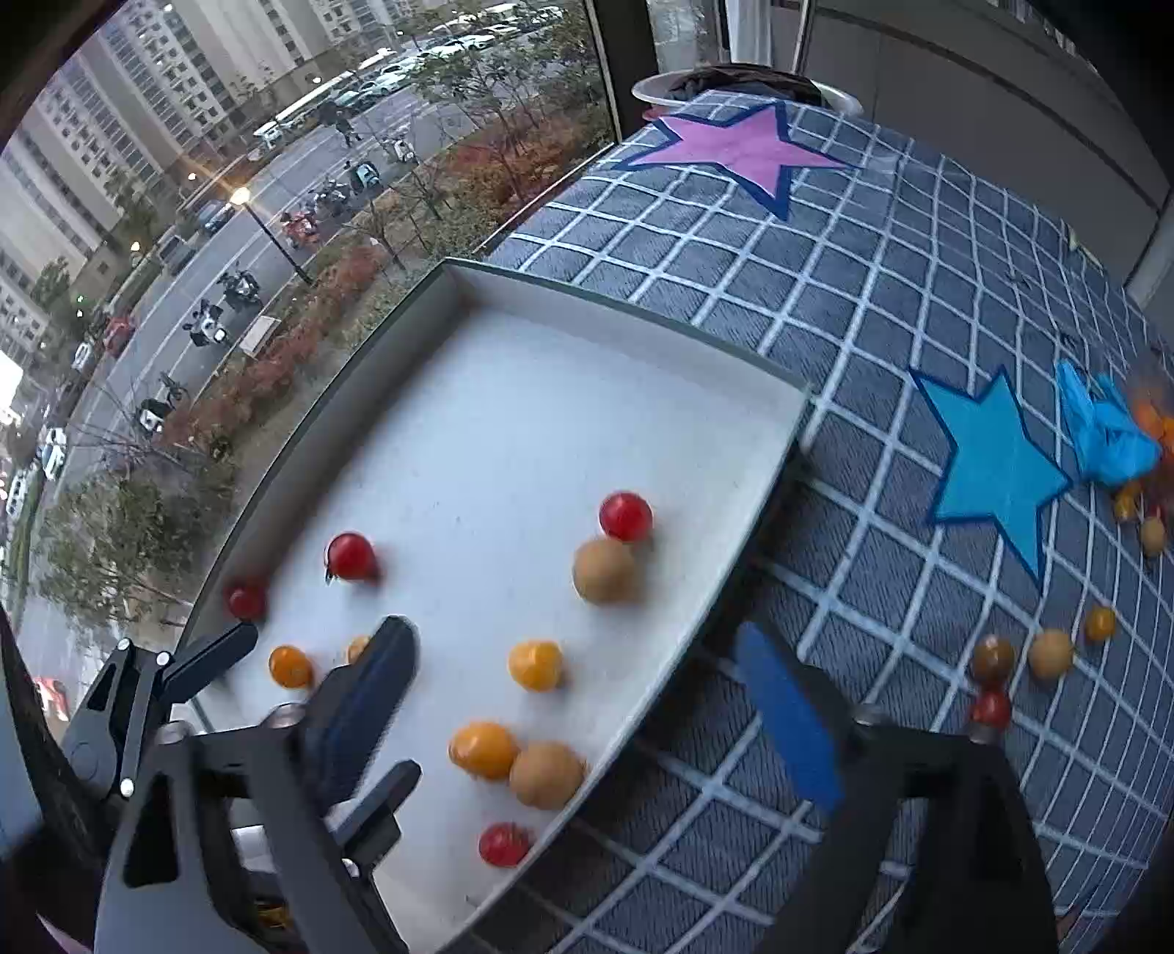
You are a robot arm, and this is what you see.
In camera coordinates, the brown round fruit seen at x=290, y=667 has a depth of 171 mm.
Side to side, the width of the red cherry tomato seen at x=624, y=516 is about 20 mm.
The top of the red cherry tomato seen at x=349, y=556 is 25 mm above the work surface.
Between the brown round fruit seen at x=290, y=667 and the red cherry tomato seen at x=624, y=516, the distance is 169 mm.
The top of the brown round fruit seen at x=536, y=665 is 20 mm above the work surface.
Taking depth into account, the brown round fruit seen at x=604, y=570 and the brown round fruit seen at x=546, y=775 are 77 mm apart.
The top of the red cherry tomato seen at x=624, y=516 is 19 mm above the work surface.
